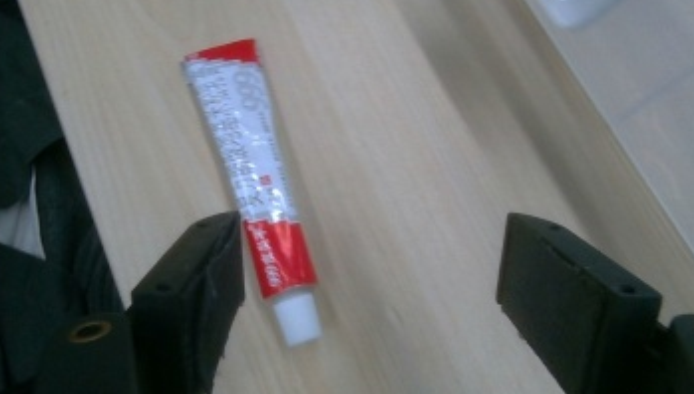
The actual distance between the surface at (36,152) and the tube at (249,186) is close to 6in.
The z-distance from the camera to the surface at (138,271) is 7in.
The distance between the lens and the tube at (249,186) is 6in.
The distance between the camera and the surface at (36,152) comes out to 9in.
